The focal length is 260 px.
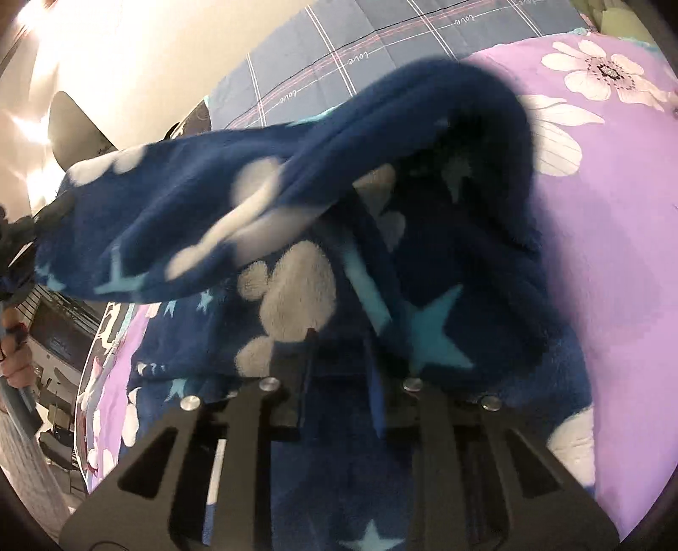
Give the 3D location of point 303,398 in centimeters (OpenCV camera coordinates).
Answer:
(-1.2, 4.3, 7.9)

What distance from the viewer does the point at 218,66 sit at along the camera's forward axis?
827 mm

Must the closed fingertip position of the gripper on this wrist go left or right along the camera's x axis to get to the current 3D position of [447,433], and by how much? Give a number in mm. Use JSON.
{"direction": "right", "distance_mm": 29}

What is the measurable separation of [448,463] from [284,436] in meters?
0.049

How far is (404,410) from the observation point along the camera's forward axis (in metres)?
0.073

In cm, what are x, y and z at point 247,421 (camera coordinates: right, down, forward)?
(-2.7, 4.4, 6.3)

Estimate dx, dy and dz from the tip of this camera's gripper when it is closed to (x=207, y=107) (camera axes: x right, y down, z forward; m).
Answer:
(-0.582, -0.739, 0.743)

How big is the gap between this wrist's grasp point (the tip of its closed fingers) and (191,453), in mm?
91

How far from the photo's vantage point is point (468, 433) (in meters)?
0.063

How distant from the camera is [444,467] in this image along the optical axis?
0.153ft

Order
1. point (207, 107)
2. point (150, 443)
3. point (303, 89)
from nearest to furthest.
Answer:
point (150, 443) → point (303, 89) → point (207, 107)

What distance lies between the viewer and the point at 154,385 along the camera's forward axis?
0.204 m

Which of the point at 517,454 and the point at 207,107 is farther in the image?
the point at 207,107

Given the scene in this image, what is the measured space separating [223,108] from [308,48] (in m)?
0.419

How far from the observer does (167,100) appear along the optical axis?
3.166 feet

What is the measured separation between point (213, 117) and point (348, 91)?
0.601 m

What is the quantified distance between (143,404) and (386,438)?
276 mm

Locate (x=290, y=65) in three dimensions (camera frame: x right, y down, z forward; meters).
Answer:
(-0.163, -0.669, 0.658)

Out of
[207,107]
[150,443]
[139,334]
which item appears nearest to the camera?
[150,443]

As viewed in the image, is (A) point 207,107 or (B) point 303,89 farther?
(A) point 207,107

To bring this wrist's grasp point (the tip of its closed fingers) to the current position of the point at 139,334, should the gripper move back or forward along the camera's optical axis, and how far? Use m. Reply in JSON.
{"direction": "forward", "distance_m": 0.344}

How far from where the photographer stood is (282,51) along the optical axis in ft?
2.145

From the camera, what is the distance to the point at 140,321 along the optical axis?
512 mm

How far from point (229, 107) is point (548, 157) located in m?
1.040

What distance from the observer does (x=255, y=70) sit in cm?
71.5

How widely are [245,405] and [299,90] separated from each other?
849 millimetres

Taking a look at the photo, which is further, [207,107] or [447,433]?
[207,107]
